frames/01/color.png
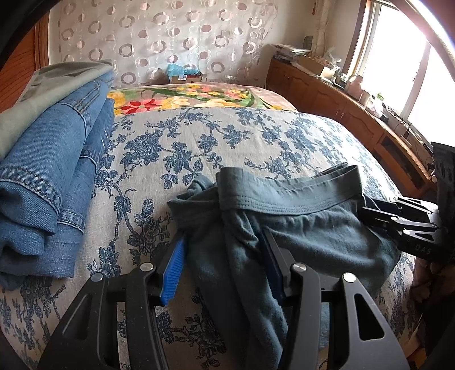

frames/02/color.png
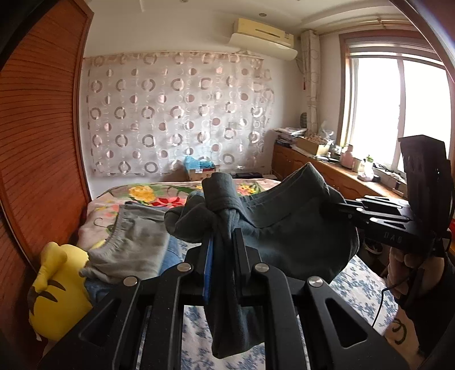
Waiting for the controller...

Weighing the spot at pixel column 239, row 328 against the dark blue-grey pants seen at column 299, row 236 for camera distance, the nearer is the spot at pixel column 239, row 328.
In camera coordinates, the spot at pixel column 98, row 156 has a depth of 158.8 centimeters.
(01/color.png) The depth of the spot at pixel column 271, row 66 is 156.4 centimeters.
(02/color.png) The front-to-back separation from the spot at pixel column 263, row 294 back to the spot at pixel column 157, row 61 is 129.8 centimeters.
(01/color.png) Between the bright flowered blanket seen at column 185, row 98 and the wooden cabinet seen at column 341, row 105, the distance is 115.8 centimeters.
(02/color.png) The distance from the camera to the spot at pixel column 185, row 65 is 146.8 centimeters.
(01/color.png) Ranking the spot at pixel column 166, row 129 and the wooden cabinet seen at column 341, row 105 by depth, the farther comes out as the wooden cabinet seen at column 341, row 105.
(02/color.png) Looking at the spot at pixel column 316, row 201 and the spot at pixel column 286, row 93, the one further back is the spot at pixel column 286, row 93.
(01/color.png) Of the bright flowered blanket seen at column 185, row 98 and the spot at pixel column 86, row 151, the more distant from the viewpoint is the bright flowered blanket seen at column 185, row 98.
